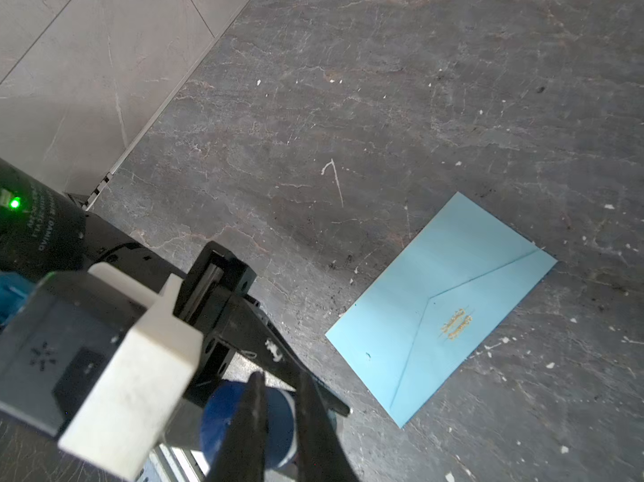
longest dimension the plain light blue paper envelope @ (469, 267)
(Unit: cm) 21.9 cm.
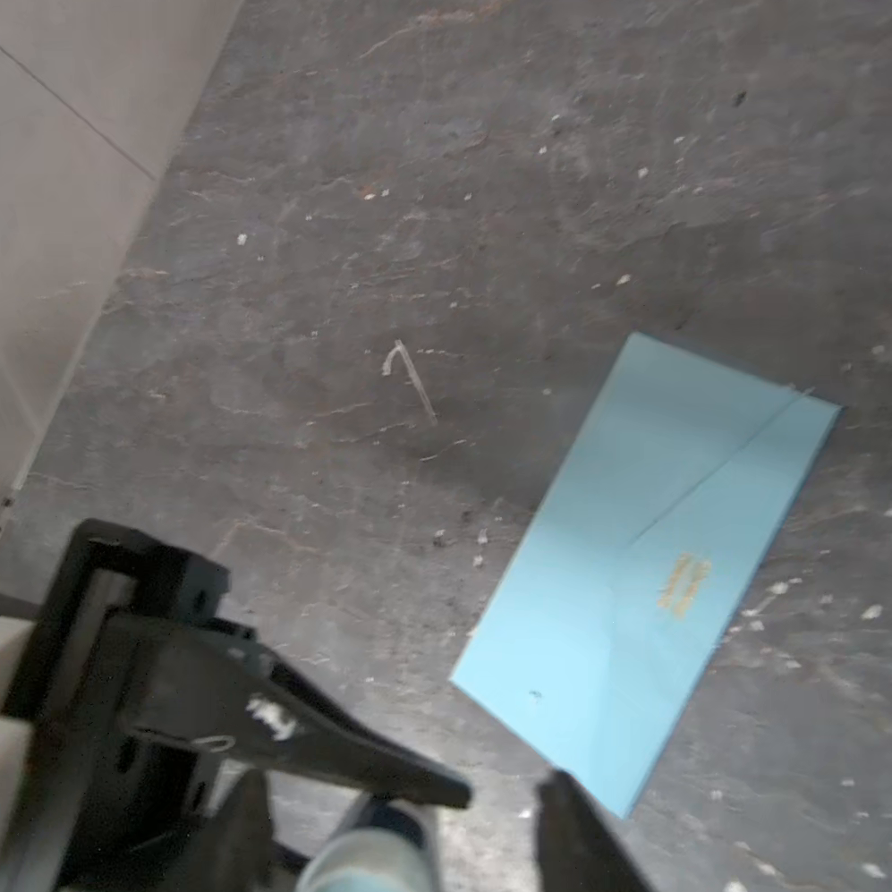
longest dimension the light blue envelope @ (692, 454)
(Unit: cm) 22.0 cm.
